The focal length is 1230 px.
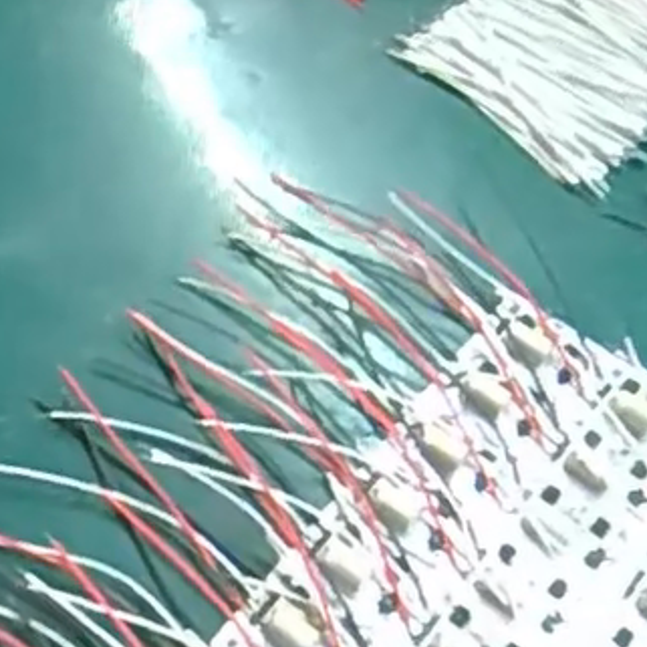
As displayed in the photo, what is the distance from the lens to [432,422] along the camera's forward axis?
0.35 m

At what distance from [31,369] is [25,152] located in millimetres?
87

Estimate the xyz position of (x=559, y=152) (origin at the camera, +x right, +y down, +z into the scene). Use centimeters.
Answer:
(7.9, -5.8, 41.6)

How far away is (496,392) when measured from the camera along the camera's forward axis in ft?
1.18

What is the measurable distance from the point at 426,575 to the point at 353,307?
8.6cm

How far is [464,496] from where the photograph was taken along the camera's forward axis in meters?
0.34

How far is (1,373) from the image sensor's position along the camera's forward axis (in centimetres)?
34.8

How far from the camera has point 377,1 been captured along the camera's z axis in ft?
1.48

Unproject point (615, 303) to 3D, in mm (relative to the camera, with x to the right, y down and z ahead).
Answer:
(90, -6, 385)

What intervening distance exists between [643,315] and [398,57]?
0.412ft

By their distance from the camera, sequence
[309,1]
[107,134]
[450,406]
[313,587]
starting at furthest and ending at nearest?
1. [309,1]
2. [107,134]
3. [450,406]
4. [313,587]

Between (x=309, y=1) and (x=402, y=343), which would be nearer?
(x=402, y=343)

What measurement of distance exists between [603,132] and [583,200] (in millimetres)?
28

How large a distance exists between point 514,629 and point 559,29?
0.21 m

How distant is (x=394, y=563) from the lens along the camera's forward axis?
0.33 metres

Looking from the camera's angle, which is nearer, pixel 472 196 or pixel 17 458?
pixel 17 458

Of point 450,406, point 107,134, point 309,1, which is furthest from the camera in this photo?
point 309,1

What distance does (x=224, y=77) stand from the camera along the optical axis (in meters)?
0.42

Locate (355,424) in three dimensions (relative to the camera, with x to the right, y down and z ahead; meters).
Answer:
(0.009, 0.028, 0.353)

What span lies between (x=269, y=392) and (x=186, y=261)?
2.03 inches

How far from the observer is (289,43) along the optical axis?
435mm

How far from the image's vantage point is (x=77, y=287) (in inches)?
14.56

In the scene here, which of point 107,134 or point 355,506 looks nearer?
point 355,506
